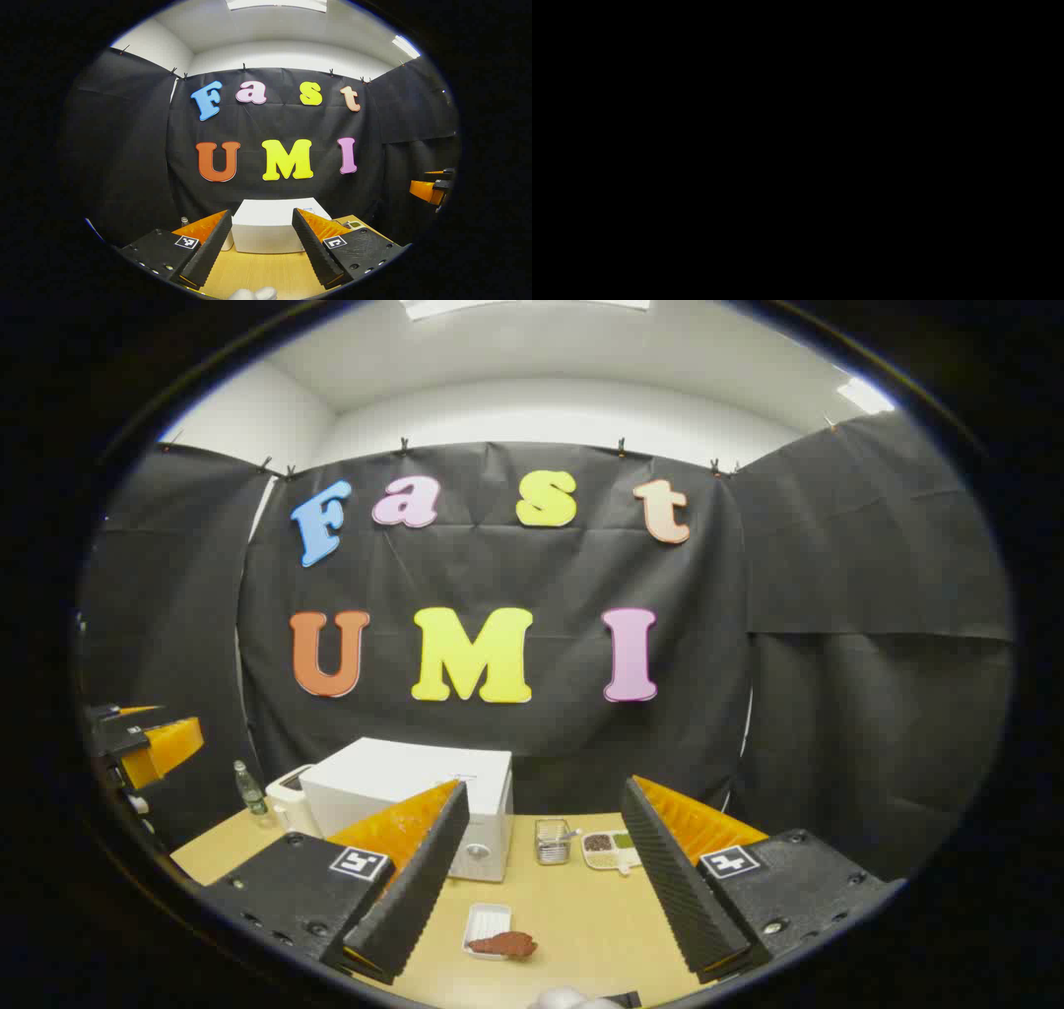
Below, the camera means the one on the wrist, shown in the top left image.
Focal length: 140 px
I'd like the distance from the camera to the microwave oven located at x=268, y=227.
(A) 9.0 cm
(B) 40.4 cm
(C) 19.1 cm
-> B
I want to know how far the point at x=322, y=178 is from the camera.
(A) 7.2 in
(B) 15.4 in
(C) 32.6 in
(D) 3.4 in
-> C
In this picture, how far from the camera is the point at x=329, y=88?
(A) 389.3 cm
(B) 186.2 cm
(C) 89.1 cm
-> C
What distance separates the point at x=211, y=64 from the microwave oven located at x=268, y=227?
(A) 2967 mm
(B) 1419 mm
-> B
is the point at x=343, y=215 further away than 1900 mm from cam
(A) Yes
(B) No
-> B
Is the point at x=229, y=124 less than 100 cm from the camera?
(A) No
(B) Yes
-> B
